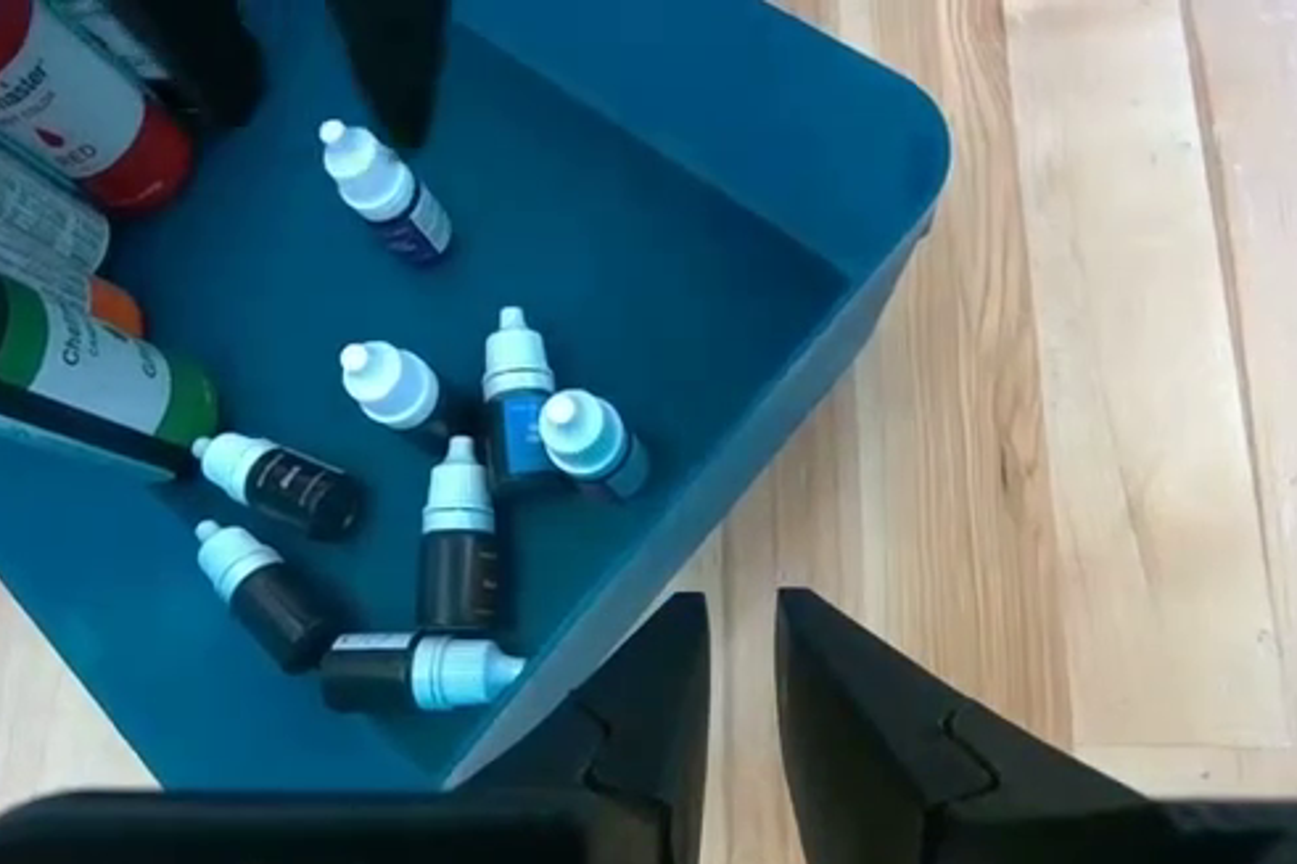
[request] Is the tiny white-capped bottle at column 384, row 194 lost if only the left half of the frame is kept? Format: JSON
[reply] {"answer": "no"}
[request] Measuring in pixels up from the bottom edge of the photo, is the tiny white-capped bottle at column 384, row 194 at a lesser height than the dark food coloring bottle at column 460, row 585? Format: JSON
[reply] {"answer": "no"}
[request] If the camera rolled a half turn around its lens axis, which side of the image would the tiny white-capped bottle at column 384, row 194 be on, left or right? Format: JSON
[reply] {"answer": "right"}
